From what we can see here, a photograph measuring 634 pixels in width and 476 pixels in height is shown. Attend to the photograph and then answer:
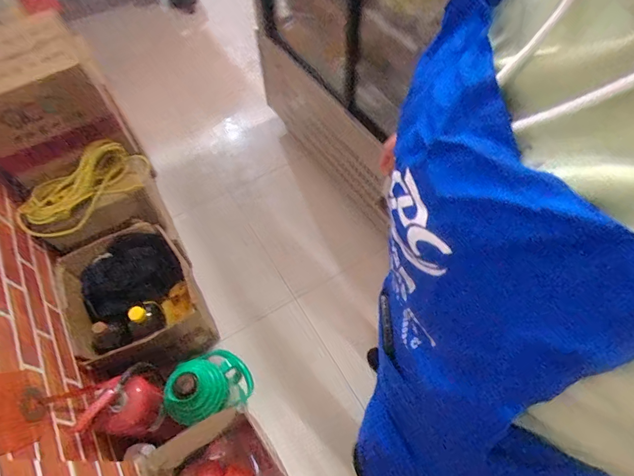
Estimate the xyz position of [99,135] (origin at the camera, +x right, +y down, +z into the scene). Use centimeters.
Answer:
(-62.6, -29.4, 108.6)

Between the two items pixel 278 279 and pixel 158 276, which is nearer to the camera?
pixel 158 276

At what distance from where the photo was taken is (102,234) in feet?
3.898

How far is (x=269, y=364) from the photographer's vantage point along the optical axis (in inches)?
57.86

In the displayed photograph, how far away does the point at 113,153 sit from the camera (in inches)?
42.91

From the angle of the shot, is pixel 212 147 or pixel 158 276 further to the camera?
pixel 212 147

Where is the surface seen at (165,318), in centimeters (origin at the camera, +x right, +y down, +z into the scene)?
(-45.5, 24.0, 113.2)

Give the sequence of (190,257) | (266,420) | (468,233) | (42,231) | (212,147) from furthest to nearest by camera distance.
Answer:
(212,147)
(190,257)
(266,420)
(42,231)
(468,233)

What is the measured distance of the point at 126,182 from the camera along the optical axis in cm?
123.4

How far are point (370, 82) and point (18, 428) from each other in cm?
117.4

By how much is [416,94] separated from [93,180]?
1.119 m

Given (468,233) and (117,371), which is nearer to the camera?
(468,233)

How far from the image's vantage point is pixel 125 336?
1082 mm

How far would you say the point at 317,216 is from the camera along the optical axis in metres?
1.815

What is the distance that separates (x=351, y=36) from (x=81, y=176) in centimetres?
84.7

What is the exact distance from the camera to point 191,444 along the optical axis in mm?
856

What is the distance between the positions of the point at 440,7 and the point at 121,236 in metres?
1.100

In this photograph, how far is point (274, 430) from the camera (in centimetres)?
120.2

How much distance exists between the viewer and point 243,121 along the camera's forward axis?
1.747m

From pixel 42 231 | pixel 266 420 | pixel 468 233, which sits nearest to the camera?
pixel 468 233

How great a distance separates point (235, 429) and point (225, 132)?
4.009 feet

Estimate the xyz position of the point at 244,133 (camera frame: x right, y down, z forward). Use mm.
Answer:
(-344, -500, 1804)

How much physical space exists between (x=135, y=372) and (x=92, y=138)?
66.5 centimetres
